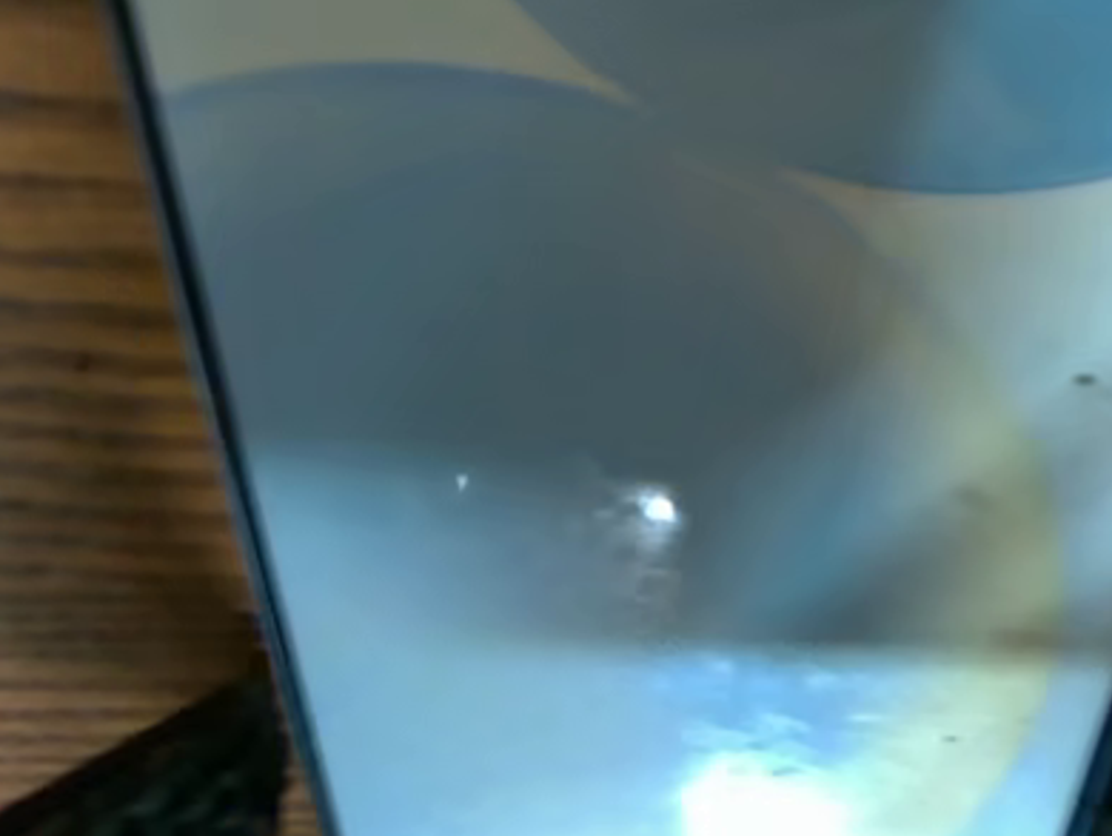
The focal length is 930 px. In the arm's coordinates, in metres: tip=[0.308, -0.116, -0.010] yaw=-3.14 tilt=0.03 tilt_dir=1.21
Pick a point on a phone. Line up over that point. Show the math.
Phone: pixel (728, 209)
Going straight down, the gripper lands at: (675, 735)
Gap right in the picture ≈ 0.003 m
Gap up in the picture ≈ 0.057 m
Picture right, in the arm's axes = (cos(yaw), sin(yaw)) = (cos(-3.14), sin(-3.14)) = (-1.000, -0.002)
Picture up, in the arm's axes = (-sin(yaw), cos(yaw)) = (0.002, -1.000)
Move = gap right × picture right + gap up × picture up = 0.003 × (-1.000, -0.002) + 0.057 × (0.002, -1.000) = (-0.003, -0.057) m
New position = tip + move = (0.308, -0.116) + (-0.003, -0.057) = (0.305, -0.173) m
Distance to move = √((-0.003)² + (-0.057)²) = 0.057 m
Lined up already (within 0.02 m)? 0.057 ≥ 0.02, so no
